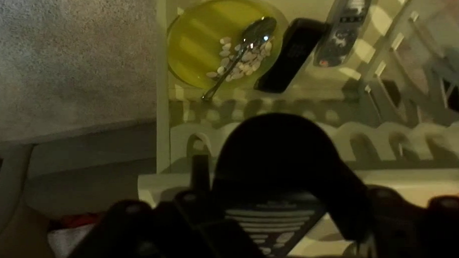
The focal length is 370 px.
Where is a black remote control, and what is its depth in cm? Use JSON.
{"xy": [306, 30], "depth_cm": 57.2}
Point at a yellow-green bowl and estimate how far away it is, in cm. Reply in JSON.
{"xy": [219, 17], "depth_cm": 55.5}
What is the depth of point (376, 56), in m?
0.640
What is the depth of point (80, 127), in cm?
204.0
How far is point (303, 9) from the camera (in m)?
0.559
